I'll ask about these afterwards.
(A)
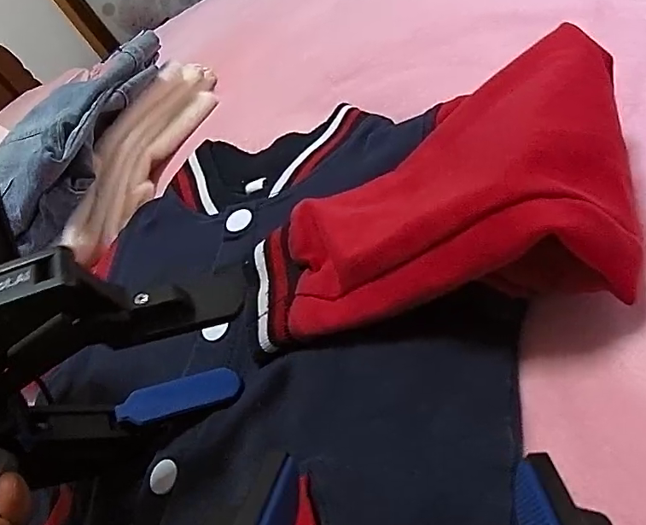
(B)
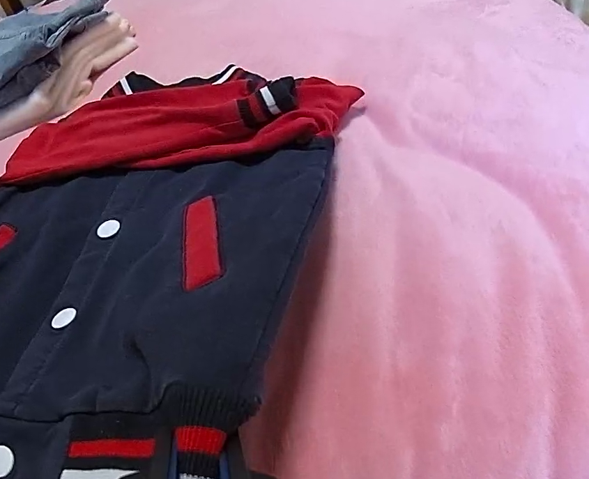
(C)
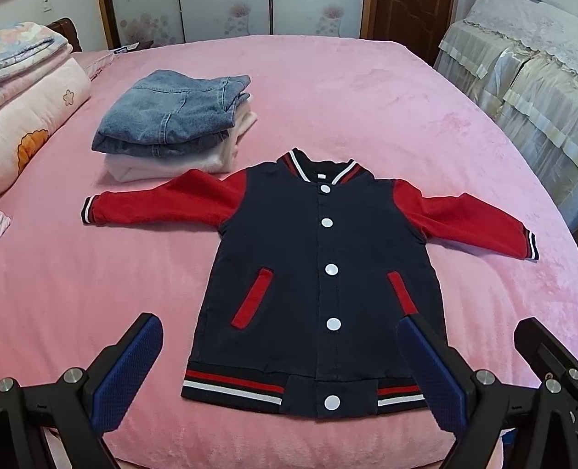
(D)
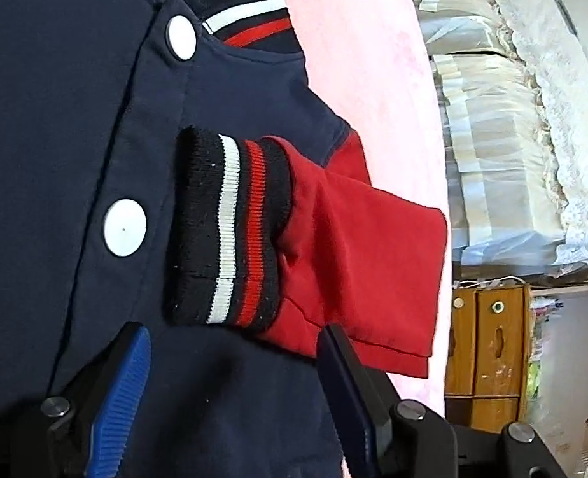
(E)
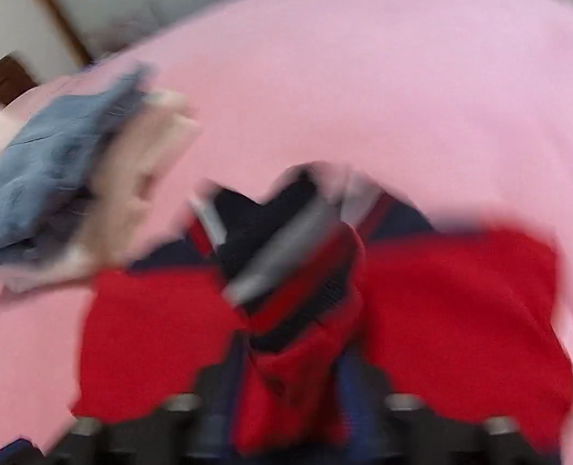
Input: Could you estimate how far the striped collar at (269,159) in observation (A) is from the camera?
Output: 13.5 in
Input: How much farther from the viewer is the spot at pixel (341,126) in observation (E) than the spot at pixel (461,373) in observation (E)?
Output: 6.2 in
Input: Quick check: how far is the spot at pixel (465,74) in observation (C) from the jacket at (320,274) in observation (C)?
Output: 69.7 in
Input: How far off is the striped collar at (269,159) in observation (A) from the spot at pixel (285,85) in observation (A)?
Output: 5.2 in
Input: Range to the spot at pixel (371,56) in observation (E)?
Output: 14.2 in
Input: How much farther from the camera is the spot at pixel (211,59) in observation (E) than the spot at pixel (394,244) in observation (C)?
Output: 7.6 in
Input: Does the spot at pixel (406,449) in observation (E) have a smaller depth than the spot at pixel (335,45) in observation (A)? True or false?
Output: true
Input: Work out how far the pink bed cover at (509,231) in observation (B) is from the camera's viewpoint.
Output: 9.5 in
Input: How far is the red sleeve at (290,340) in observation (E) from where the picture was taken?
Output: 4.2 in
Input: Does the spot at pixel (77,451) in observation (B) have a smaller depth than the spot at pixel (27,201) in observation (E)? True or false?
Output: true
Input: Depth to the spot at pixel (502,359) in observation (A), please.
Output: 6.1 in
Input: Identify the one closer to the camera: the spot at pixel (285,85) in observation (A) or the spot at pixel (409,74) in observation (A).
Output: the spot at pixel (409,74) in observation (A)
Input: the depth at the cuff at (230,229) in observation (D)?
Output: 4.9 in
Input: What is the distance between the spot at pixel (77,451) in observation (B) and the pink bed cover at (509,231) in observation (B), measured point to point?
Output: 10.2 in
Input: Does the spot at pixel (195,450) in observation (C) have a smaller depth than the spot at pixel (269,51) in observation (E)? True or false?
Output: true
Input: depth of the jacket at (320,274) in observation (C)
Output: 13.8 in
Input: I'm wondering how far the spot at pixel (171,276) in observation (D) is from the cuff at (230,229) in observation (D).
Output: 1.0 in
